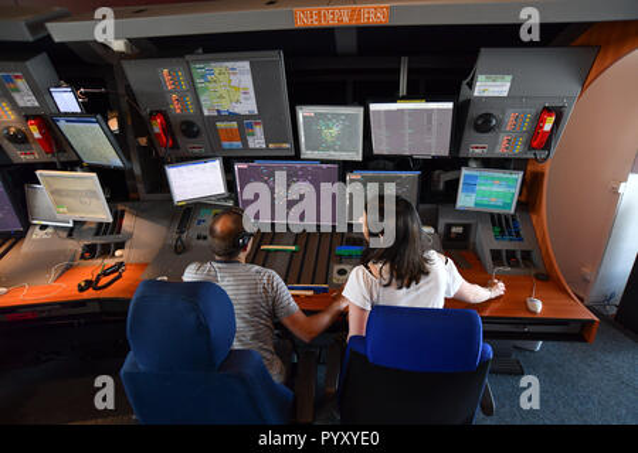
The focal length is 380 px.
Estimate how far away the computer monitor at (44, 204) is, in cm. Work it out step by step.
Edges: (26, 184), (63, 227)
Actual size ≈ 36.2 cm
Size in the image = √((63 - 26)² + (227 - 184)²) = 57 px
Distance from the camera = focal length × actual size / size in the image = 380 × 36.2 / 57 = 241.3 cm
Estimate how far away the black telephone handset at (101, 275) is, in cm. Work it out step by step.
Edges: (78, 292), (124, 262)
Actual size ≈ 30.6 cm
Size in the image = √((124 - 78)² + (292 - 262)²) = 55 px
Distance from the camera = focal length × actual size / size in the image = 380 × 30.6 / 55 = 211.4 cm
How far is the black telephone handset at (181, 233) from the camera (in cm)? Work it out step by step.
Edges: (187, 205), (178, 254)
Actual size ≈ 30.8 cm
Size in the image = √((187 - 178)² + (254 - 205)²) = 50 px
Distance from the camera = focal length × actual size / size in the image = 380 × 30.8 / 50 = 234.1 cm
